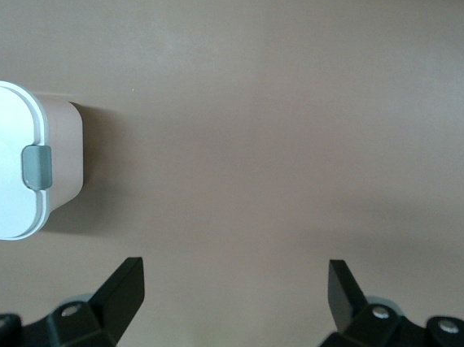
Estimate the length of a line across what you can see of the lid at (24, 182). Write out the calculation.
Actual size ≈ 22.3 cm
Edge pixels: (24, 89), (24, 236)
Apparent size = 236 - 89 = 147 px
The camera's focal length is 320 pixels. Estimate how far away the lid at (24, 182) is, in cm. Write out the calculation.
Distance = focal length × actual size / apparent size = 320 × 22.3 / 147 = 48.5 cm
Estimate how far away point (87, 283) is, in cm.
64.0
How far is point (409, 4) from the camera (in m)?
0.535
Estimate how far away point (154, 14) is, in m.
0.558
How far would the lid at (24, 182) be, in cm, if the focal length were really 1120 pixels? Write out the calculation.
Distance = focal length × actual size / apparent size = 1120 × 22.3 / 147 = 169.9 cm
